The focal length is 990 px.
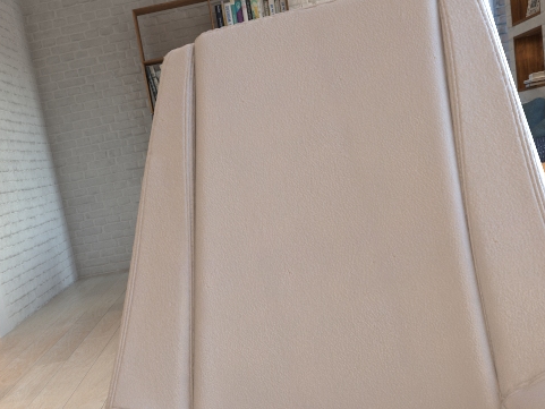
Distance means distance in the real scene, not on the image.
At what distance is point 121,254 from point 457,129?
8.41m

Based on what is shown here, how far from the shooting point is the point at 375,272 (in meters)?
1.33

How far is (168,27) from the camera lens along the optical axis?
9.51 metres

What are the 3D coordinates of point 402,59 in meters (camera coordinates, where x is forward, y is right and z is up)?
(1.40, 0.17, 0.18)

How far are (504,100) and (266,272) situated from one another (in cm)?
37

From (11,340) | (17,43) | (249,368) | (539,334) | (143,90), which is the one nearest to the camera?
(539,334)

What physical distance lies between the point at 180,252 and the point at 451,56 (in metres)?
0.43

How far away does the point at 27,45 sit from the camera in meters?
9.37

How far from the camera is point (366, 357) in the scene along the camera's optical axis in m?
1.31

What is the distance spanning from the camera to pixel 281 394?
52.6 inches

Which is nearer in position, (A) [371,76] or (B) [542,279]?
(B) [542,279]

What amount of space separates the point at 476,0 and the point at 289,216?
36 centimetres

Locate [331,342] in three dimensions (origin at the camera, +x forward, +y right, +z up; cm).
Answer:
(133, 8, -18)

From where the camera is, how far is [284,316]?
1.36 meters

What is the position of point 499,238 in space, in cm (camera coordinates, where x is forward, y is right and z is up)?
(129, 28, -5)

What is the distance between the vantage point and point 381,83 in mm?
1403

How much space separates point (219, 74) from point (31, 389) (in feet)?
10.4

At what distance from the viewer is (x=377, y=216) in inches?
53.1

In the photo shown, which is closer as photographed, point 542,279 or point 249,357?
point 542,279

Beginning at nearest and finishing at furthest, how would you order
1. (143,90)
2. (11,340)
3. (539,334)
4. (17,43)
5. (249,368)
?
1. (539,334)
2. (249,368)
3. (11,340)
4. (17,43)
5. (143,90)

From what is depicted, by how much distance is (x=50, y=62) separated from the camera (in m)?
9.48

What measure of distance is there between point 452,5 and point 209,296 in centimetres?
49

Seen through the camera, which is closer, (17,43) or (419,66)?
(419,66)
